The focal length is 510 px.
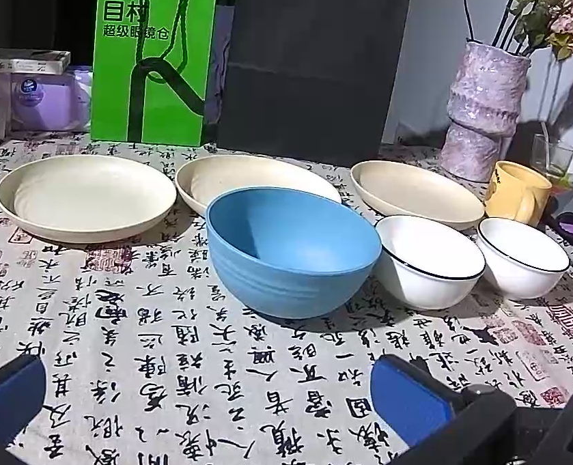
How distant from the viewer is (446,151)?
950mm

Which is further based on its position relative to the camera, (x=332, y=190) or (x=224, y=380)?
(x=332, y=190)

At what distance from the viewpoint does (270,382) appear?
0.376 metres

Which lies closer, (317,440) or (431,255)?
(317,440)

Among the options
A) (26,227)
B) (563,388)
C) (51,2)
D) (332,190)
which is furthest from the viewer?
(51,2)

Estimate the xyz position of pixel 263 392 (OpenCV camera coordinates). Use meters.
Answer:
(-0.015, 0.118, 0.365)

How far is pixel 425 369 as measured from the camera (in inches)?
16.69

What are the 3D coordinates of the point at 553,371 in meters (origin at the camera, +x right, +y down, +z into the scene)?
(0.271, 0.135, 0.447)

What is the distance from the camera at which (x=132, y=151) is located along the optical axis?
715 mm

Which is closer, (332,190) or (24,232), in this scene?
(24,232)

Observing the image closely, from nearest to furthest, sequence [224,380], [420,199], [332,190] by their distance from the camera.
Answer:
[224,380] < [332,190] < [420,199]

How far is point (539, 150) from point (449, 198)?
320 millimetres

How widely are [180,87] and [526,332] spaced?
23.45 inches

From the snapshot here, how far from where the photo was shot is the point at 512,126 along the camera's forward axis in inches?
34.43

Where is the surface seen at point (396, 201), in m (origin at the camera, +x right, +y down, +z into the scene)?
(0.166, -0.047, 0.756)

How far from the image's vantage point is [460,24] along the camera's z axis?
62.82 inches

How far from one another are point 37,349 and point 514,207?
2.187 feet

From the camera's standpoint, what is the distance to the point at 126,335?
38.9 cm

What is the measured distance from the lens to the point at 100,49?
70.5 centimetres

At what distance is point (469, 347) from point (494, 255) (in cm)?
11.7

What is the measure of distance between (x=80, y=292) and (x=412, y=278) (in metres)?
0.298

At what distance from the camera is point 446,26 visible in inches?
66.11

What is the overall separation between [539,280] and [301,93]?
46.1cm
